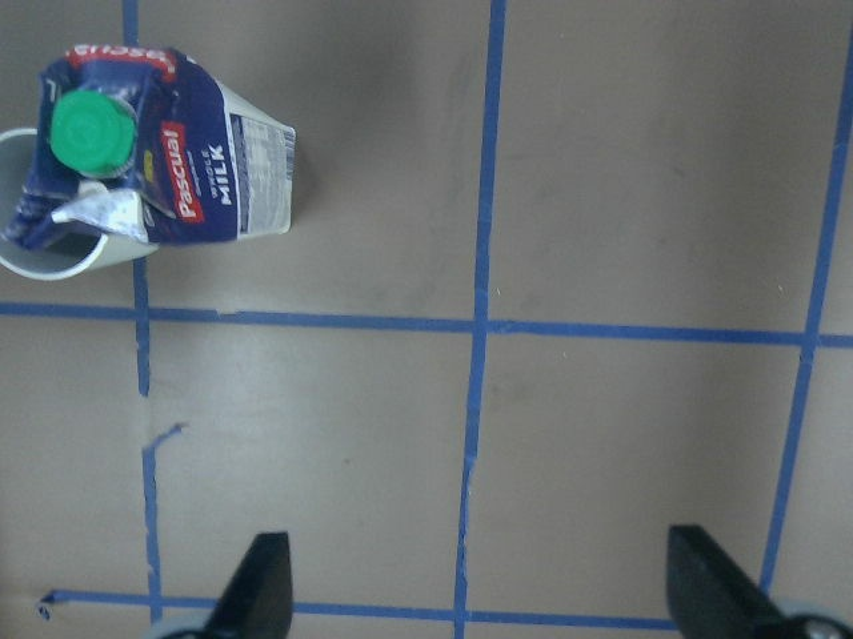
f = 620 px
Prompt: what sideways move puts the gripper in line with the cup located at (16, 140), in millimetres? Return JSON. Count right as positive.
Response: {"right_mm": -236}

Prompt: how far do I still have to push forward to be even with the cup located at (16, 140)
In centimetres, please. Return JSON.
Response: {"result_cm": 18.9}

